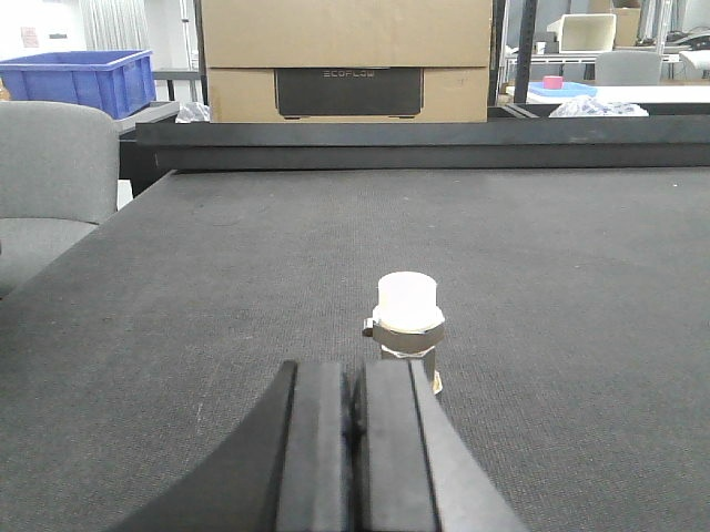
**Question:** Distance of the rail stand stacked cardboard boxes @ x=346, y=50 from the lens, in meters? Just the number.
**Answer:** 0.840

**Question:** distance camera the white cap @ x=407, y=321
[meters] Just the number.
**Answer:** 0.291

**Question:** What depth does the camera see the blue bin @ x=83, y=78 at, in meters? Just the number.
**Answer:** 1.379

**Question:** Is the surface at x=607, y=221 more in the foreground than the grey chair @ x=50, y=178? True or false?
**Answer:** true

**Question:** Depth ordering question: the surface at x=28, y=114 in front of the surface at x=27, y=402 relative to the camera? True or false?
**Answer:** false

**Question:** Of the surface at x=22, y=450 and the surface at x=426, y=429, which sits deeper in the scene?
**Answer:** surface at x=22, y=450

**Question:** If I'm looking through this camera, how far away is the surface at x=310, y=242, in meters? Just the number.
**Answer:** 0.615

